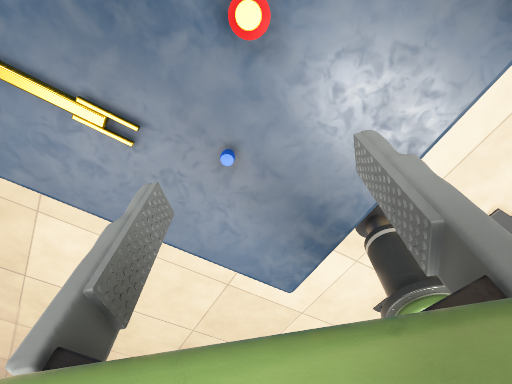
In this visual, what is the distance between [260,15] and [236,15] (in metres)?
0.02

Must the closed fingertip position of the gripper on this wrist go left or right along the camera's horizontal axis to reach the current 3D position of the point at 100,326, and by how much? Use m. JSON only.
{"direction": "left", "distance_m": 0.052}

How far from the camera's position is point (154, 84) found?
1.278 feet

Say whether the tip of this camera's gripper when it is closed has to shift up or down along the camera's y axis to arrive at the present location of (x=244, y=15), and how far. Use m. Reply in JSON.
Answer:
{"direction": "up", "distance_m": 0.172}

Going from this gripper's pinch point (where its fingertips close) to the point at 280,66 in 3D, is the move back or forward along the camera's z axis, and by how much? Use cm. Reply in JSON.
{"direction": "forward", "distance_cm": 23.0}

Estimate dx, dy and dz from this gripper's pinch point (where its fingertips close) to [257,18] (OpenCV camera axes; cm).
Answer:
(0.1, -17.0, 13.8)

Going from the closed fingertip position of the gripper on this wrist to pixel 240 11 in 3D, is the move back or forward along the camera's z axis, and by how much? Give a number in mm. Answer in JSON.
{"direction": "forward", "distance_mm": 135}

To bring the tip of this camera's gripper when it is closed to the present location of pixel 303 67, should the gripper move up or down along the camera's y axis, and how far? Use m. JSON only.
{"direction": "up", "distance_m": 0.161}

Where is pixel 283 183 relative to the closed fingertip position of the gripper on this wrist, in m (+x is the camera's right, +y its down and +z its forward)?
(0.046, -0.006, 0.324)

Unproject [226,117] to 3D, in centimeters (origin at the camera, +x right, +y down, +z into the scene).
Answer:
(-4.4, -11.1, 41.3)

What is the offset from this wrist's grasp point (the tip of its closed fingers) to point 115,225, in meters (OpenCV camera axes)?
(-0.059, 0.022, -0.029)

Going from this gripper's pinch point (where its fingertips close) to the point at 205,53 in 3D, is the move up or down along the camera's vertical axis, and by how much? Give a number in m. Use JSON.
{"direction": "up", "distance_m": 0.176}

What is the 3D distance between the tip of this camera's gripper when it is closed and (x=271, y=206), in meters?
0.35

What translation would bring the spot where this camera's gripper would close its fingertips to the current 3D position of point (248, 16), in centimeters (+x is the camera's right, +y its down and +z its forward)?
(-0.8, -17.1, 13.7)

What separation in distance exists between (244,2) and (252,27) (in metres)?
0.02

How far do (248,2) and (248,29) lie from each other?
0.02 meters

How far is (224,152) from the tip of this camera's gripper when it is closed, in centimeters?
28.8

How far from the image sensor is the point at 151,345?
224.8 centimetres

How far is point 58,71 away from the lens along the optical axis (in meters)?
0.38

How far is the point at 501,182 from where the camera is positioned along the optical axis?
56.77 inches
